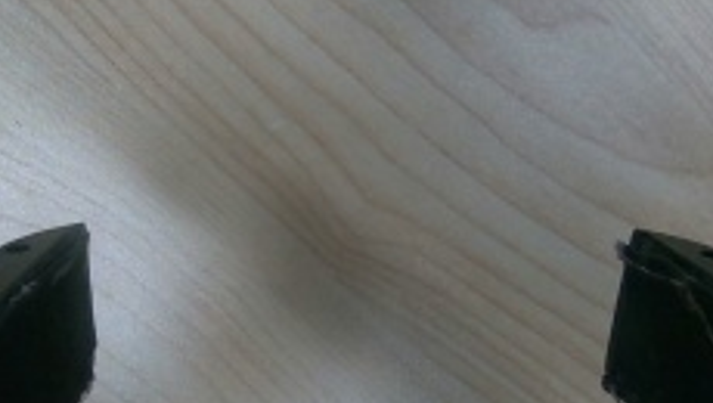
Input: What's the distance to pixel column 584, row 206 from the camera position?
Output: 0.168 meters.
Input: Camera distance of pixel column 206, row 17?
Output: 0.147 meters.
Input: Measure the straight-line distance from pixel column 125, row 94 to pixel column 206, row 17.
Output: 0.025 meters.
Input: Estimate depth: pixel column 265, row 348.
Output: 0.159 meters.
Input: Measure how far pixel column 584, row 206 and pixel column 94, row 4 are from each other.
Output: 0.122 meters.
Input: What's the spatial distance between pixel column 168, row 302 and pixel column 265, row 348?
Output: 0.025 meters.
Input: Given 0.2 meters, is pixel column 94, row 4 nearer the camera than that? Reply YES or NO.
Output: YES.
